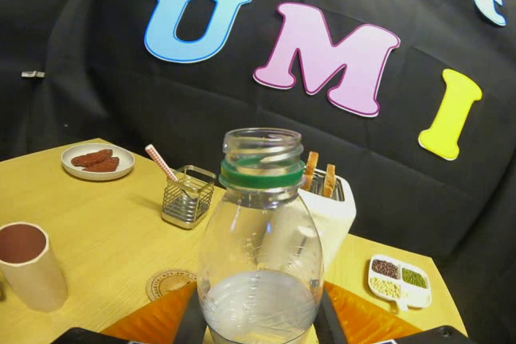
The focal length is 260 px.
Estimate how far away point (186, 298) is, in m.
0.117
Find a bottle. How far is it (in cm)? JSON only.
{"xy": [260, 251], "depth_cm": 9.5}
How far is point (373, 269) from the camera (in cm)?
43.9
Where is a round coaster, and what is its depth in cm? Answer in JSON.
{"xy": [172, 279], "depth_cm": 32.0}
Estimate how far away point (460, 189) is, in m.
0.628
